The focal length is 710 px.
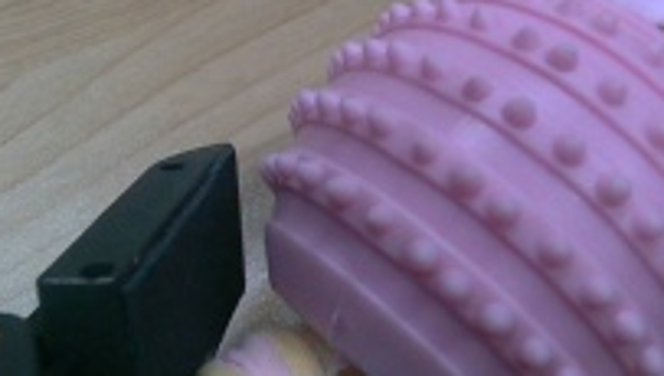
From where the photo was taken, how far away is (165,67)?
135mm

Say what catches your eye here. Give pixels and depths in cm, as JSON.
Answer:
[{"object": "pink knobbed rubber ball toy", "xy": [515, 237], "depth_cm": 5.5}]

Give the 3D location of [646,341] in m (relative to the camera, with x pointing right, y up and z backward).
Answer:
(0.025, -0.012, -0.056)

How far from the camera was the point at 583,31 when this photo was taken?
6.1 cm

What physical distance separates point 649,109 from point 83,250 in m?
0.055

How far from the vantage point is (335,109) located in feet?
0.211

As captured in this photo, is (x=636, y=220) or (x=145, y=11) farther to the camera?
(x=145, y=11)

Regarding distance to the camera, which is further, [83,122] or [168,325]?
[83,122]

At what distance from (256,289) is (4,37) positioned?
0.076 m

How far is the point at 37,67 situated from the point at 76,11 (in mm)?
14

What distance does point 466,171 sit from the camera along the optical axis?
0.183 ft

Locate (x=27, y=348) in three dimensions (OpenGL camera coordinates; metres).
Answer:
(-0.026, -0.014, -0.065)

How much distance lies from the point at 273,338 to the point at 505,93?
0.030 meters

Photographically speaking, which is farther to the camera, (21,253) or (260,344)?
(21,253)

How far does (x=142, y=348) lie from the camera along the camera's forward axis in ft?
0.227

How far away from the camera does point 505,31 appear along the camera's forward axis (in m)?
0.062

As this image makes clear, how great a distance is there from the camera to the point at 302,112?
0.069 m

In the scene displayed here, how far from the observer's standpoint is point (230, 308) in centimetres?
9.4
